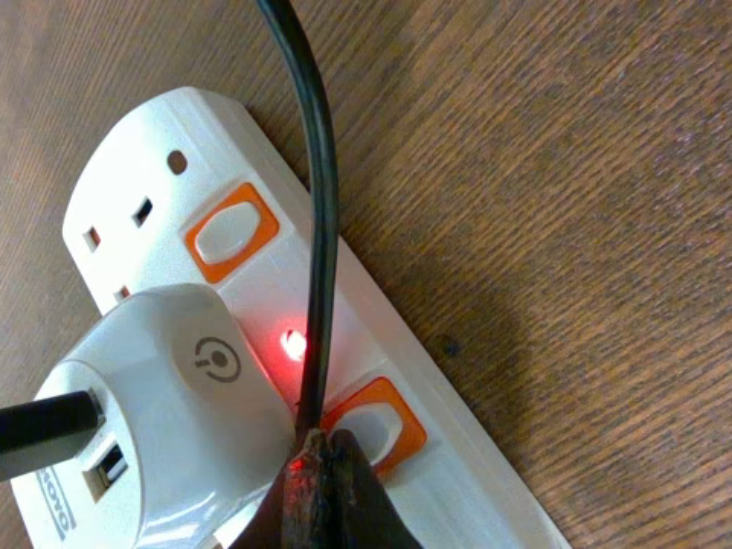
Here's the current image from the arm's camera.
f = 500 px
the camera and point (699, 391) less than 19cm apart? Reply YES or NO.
YES

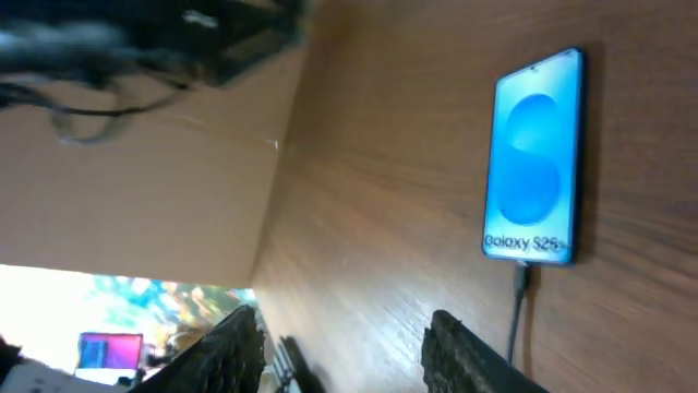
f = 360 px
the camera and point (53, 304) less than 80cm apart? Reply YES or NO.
NO

